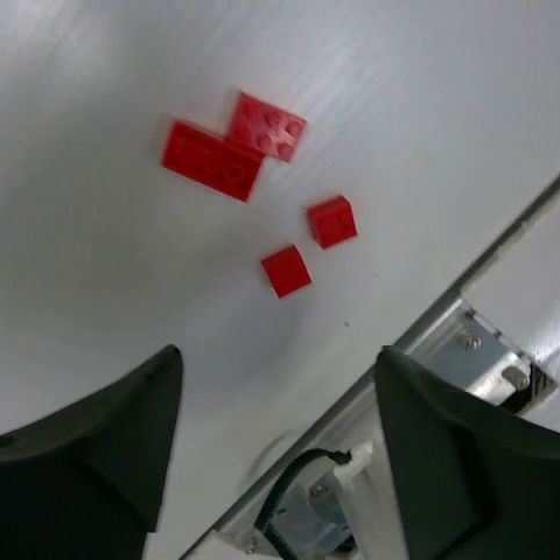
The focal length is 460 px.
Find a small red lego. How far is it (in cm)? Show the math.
Position in the image: (261, 127)
Opposite edges: (233, 115), (298, 142)
Size in the image = √((298 - 233)² + (142 - 115)²) = 70 px
Actual size ≈ 2.4 cm
Distance from the camera = focal length × actual size / size in the image = 460 × 2.4 / 70 = 15.8 cm
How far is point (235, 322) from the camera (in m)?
0.202
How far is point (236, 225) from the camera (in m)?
0.179
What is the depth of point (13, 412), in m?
0.193
